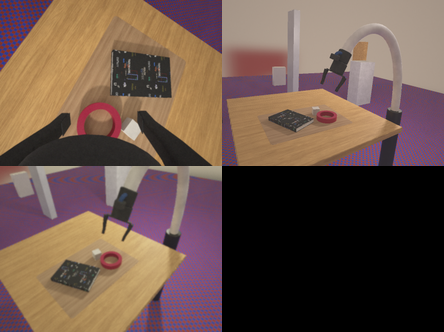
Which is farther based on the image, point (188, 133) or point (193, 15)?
point (193, 15)

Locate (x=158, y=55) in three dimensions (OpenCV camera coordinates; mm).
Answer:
(153, -91, 387)

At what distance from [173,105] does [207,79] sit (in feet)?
0.586

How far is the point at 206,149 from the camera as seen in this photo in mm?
382

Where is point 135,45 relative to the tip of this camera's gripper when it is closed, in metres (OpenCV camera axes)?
(0.083, -0.157, 0.237)

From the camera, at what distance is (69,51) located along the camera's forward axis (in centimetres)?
31.7

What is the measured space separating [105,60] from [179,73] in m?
0.253

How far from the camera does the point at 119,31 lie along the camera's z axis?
1.192ft

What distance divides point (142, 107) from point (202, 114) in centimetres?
22.3

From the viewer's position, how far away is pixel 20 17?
926mm

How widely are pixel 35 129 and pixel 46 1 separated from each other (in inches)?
44.72

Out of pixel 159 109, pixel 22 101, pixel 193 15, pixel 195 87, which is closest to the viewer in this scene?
pixel 22 101

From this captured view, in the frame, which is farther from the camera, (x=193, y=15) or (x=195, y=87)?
(x=193, y=15)

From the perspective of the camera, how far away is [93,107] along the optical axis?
0.288 metres

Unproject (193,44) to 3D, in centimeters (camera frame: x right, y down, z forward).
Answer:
(30.2, -14.1, 43.4)

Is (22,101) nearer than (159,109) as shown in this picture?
Yes

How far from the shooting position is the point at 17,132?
10.34 inches

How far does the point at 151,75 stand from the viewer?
348 millimetres

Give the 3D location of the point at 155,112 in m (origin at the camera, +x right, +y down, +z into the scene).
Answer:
(0.134, 0.090, 0.355)

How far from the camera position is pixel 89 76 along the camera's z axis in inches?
12.62

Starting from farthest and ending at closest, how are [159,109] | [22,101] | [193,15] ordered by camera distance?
1. [193,15]
2. [159,109]
3. [22,101]

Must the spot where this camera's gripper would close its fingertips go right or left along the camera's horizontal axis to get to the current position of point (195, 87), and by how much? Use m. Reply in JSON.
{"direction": "right", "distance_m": 0.295}

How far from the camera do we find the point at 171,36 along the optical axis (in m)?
0.413

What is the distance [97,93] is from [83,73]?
0.064 metres

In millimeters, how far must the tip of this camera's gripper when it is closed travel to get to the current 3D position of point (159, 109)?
277

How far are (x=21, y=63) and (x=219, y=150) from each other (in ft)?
2.108

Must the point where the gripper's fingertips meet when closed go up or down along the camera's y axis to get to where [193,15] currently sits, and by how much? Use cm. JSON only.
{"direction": "up", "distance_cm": 84.0}
